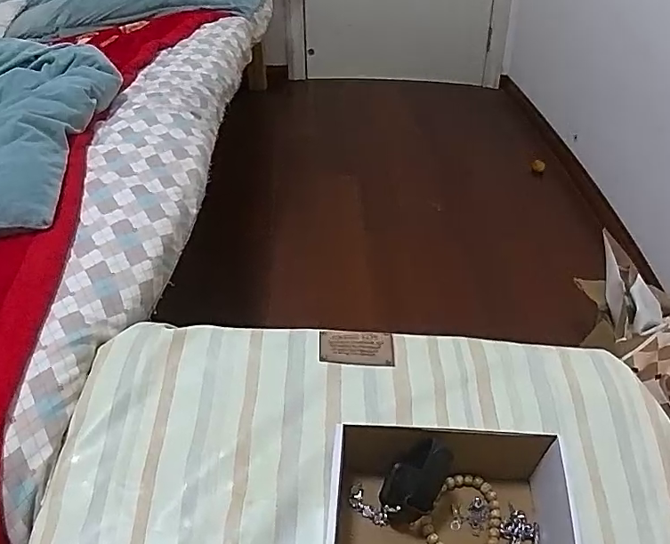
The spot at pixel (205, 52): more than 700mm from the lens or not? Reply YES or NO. YES
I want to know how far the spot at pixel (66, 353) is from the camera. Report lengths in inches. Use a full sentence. The distance from the camera to the spot at pixel (66, 353) is 19.9in.
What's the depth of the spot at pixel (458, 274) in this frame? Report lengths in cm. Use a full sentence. The spot at pixel (458, 274) sits 135.5cm from the camera.
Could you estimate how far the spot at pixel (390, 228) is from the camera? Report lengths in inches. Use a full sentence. The camera sees the spot at pixel (390, 228) at a depth of 58.6in.
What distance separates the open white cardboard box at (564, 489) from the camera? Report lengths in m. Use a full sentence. Relative to the camera, the open white cardboard box at (564, 489) sits at a depth of 0.357m.
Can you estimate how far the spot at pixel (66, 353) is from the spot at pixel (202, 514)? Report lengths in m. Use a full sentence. Going straight from the spot at pixel (202, 514) to the spot at pixel (66, 353) covers 0.229m.
